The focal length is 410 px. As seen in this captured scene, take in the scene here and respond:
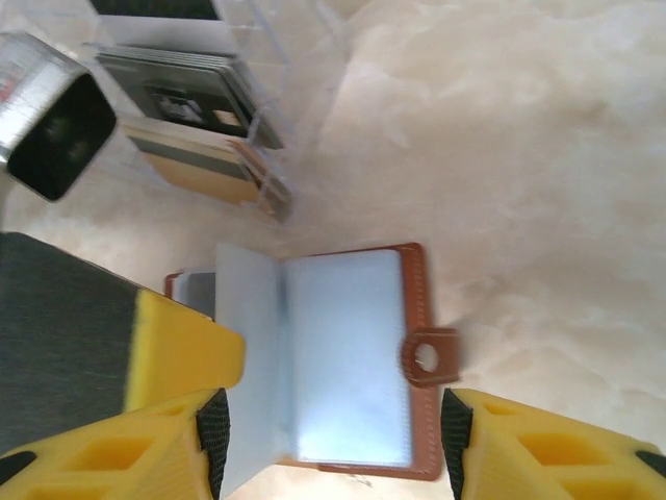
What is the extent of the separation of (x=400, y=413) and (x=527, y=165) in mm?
123

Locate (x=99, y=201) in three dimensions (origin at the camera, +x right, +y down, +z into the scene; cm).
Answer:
(-17.2, -3.9, 29.9)

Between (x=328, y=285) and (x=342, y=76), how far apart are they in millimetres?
120

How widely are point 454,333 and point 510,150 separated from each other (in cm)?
8.8

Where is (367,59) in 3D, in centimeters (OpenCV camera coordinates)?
(1.9, -10.8, 22.5)

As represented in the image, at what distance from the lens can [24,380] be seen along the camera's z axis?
3.61 inches

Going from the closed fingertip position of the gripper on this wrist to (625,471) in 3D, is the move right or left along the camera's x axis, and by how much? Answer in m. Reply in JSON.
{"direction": "right", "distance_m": 0.041}

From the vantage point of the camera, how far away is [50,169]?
14.1cm

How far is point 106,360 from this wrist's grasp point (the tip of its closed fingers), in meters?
0.056

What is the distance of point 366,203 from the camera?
0.693 ft

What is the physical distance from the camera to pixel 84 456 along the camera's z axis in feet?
0.216

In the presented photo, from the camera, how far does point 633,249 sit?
0.161 meters

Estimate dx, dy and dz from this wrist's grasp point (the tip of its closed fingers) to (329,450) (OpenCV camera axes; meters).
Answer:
(-0.002, 0.053, 0.090)

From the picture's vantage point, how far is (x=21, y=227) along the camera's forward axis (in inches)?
13.15

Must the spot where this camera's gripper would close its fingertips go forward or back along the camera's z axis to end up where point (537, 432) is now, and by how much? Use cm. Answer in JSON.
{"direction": "back", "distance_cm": 2.4}

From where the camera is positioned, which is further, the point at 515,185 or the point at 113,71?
the point at 113,71

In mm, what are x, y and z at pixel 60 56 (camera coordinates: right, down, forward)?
(-85, -62, 126)

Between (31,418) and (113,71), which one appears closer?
(31,418)

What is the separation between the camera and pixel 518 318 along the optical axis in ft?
0.568

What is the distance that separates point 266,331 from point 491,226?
0.115 meters

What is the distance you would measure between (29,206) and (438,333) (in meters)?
0.348

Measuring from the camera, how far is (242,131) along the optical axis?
0.638 feet

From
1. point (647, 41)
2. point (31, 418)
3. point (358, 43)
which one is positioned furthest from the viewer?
point (358, 43)

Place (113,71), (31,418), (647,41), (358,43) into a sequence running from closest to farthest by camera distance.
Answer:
(31,418) → (647,41) → (113,71) → (358,43)

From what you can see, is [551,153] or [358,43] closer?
[551,153]

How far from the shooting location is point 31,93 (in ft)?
0.401

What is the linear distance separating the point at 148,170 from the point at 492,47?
0.227 metres
